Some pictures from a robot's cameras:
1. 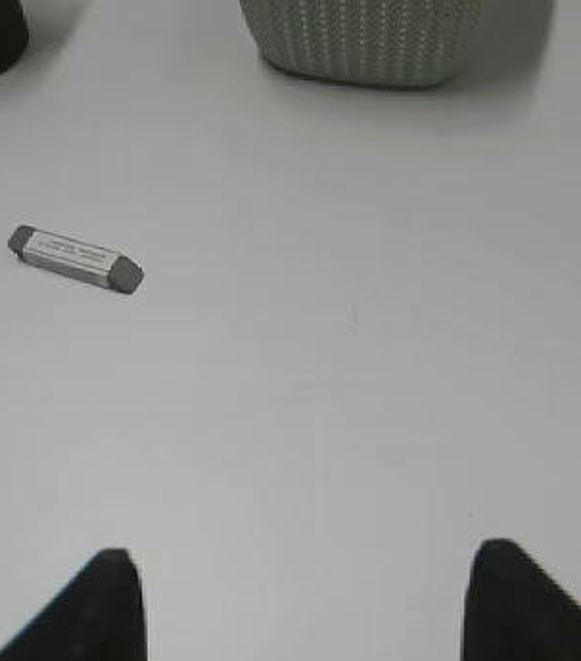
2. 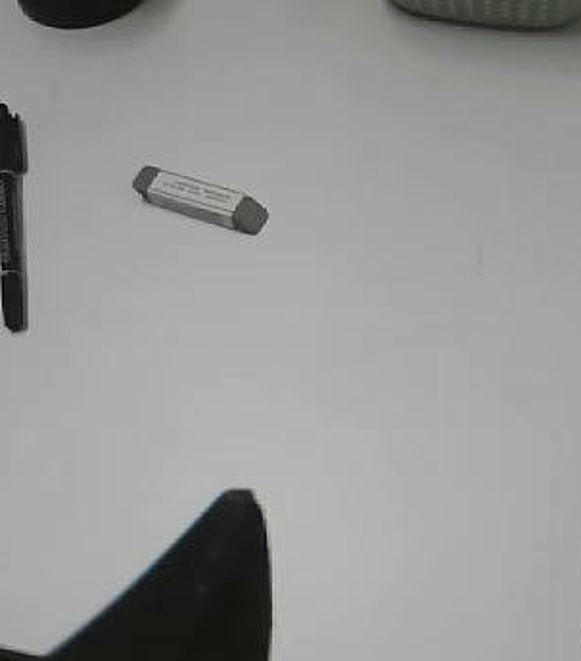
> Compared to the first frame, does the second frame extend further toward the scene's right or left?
left
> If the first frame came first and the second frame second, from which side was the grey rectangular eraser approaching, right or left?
left
